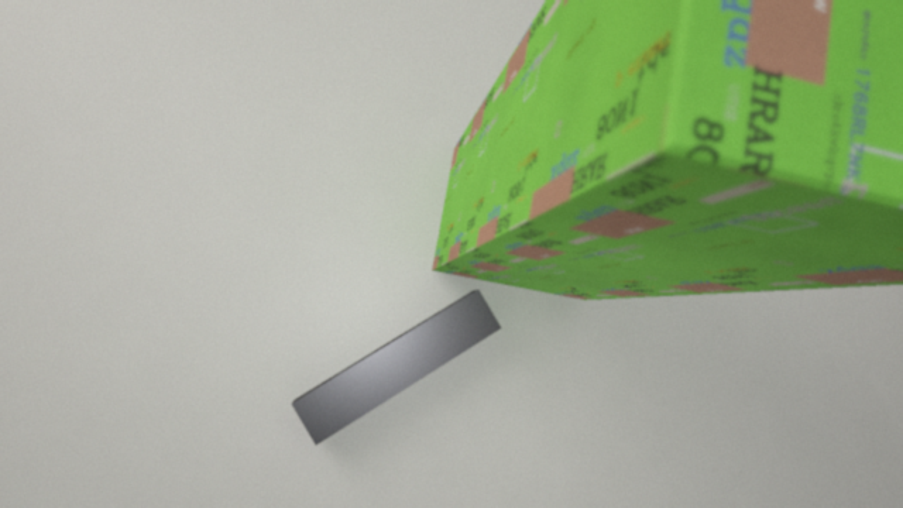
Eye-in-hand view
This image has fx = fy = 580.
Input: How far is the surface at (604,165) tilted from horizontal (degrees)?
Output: 90
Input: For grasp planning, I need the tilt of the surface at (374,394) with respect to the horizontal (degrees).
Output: 0
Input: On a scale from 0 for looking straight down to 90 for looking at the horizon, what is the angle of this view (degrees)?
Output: 11
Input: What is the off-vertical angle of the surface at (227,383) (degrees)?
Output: 90
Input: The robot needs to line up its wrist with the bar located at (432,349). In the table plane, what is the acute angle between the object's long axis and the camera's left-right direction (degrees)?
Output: 31
